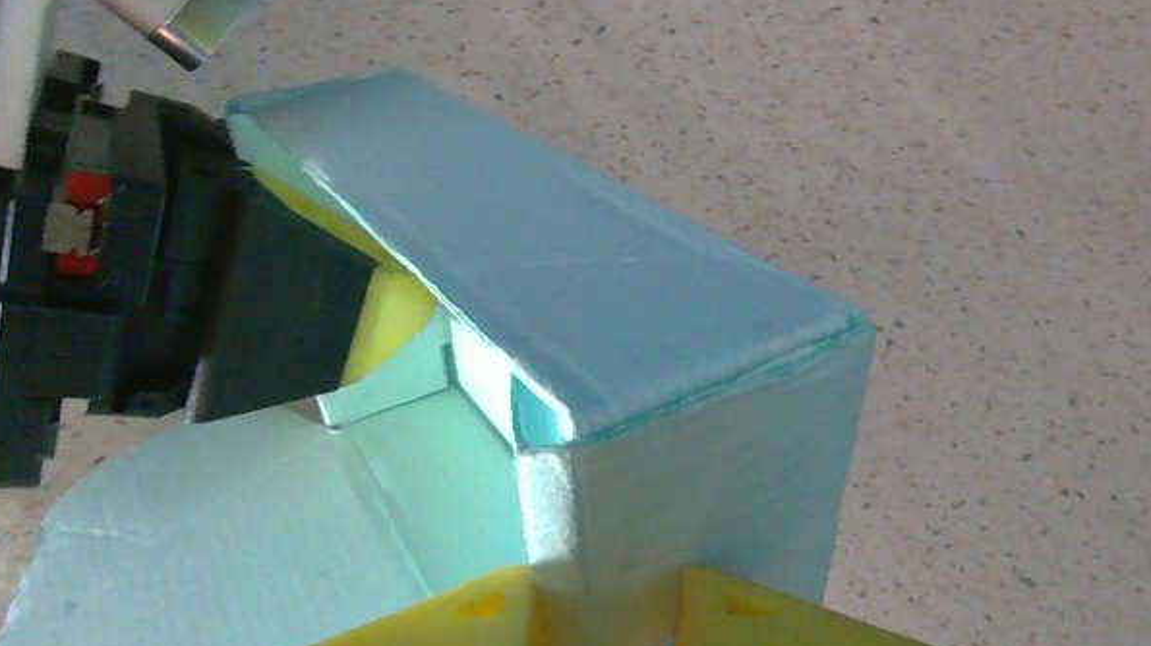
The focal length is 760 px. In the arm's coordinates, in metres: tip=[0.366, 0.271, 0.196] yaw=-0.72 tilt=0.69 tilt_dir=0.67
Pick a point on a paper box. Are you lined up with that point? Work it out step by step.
Paper box: pixel (621, 405)
Going straight down, the gripper lands at: (611, 606)
Gap right in the image ≈ -0.002 m
Gap up in the image ≈ 0.022 m
Image right, in the arm's axes = (cos(yaw), sin(yaw)) = (cos(-0.72), sin(-0.72)) = (0.752, -0.659)
Image up, in the arm's axes = (-sin(yaw), cos(yaw)) = (0.659, 0.752)
Move = gap right * image right + gap up * image up = -0.002 * (0.752, -0.659) + 0.022 * (0.659, 0.752) = (0.013, 0.018) m
New position = tip + move = (0.366, 0.271) + (0.013, 0.018) = (0.379, 0.289) m
Distance to move = sqrt(0.013^2 + 0.018^2) = 0.022 m
Lined up (within 0.02 m)? 0.022 >= 0.02, so no
